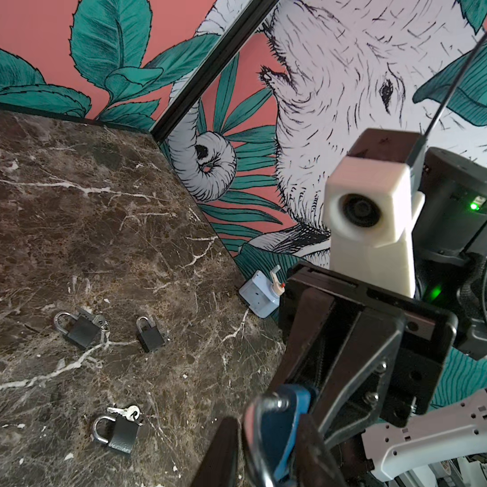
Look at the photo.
(1) To tow the shackle at pixel <260, 456> over to the key at pixel <126, 412>, which way should the robot drag it, left or right?
Solution: left
(2) If my eyes are on the key at pixel <126, 412> and I'm where the camera is, should I glance right or left to spot the shackle at pixel <260, 456>?
Solution: right
